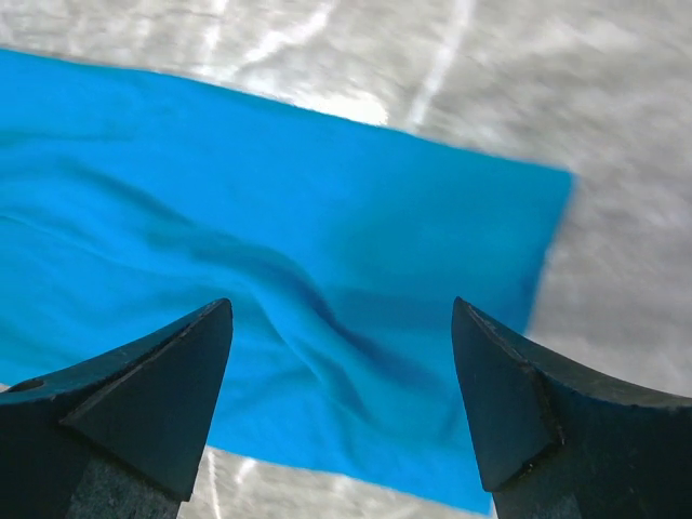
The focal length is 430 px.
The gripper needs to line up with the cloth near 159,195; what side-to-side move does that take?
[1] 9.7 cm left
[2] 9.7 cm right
[1] 9.7 cm left
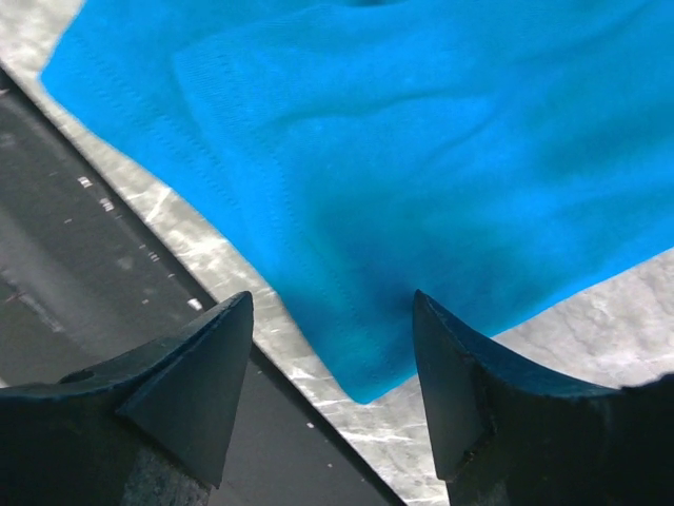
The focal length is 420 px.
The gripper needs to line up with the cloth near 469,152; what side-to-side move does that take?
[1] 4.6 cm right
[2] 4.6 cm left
[1] 4.6 cm right
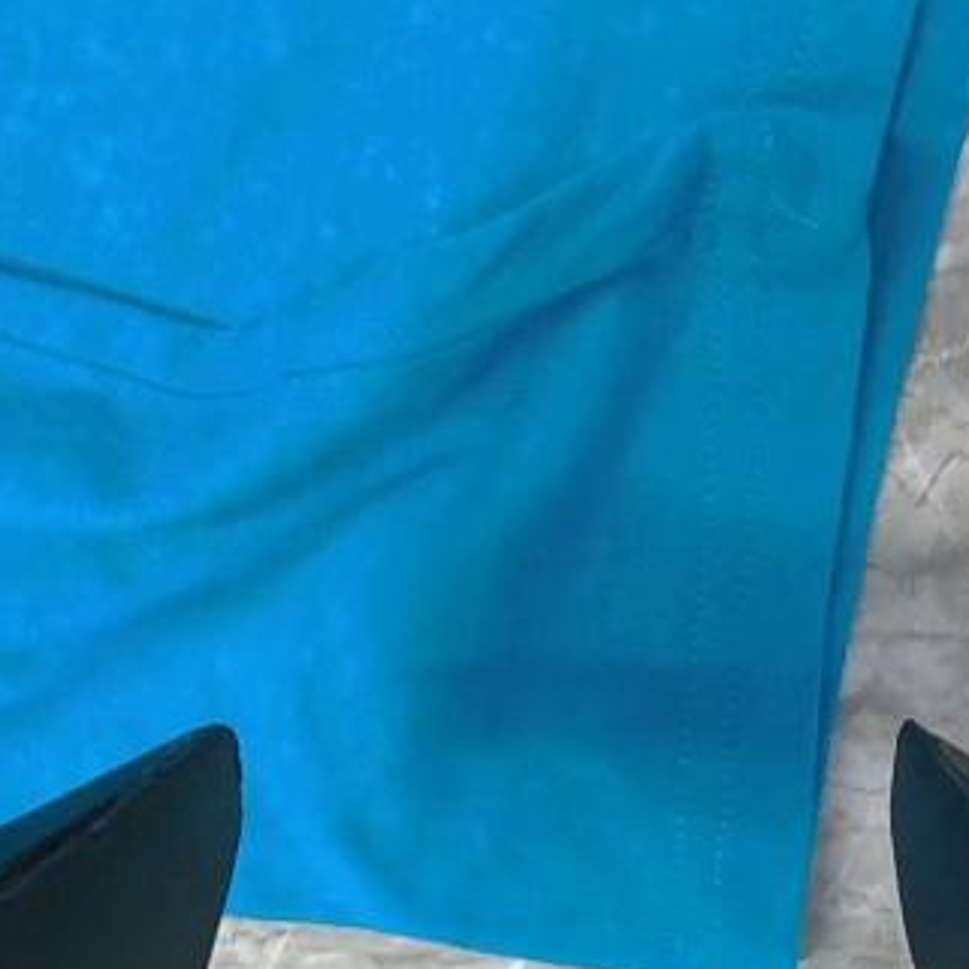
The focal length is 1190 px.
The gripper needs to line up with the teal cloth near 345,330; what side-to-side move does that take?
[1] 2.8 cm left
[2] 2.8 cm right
[1] 2.8 cm left
